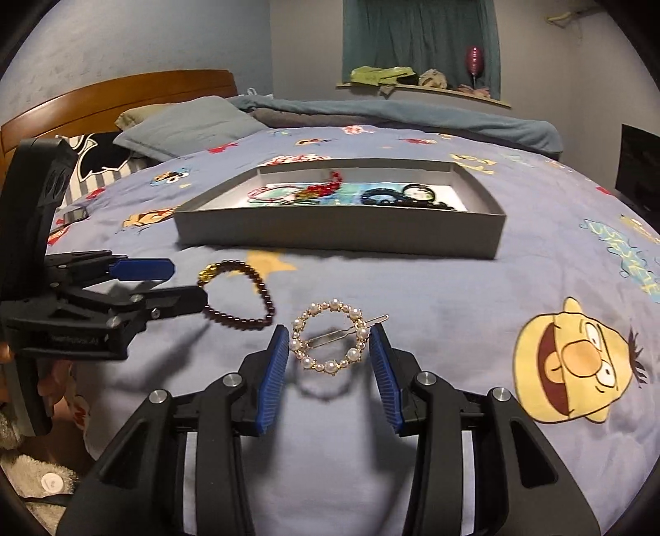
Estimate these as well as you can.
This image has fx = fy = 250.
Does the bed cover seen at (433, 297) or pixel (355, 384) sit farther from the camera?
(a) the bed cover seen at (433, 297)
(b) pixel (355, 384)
(a)
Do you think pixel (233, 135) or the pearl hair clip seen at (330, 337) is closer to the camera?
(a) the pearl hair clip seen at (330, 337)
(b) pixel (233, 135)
(a)
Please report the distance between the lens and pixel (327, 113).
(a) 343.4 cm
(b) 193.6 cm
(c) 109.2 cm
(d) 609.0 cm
(c)
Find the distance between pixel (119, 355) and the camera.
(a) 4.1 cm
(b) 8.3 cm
(b)
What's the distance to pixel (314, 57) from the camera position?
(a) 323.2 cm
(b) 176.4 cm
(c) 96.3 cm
(b)
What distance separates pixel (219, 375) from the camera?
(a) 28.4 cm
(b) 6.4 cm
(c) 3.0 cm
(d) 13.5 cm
(d)
